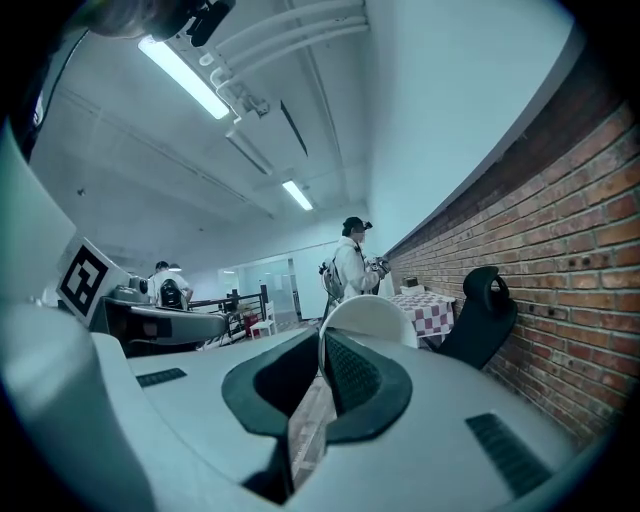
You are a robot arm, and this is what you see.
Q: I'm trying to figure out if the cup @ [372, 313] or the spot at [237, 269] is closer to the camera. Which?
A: the cup @ [372, 313]
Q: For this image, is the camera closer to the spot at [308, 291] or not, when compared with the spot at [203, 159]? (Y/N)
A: N
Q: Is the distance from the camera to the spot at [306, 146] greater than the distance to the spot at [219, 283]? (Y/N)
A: N
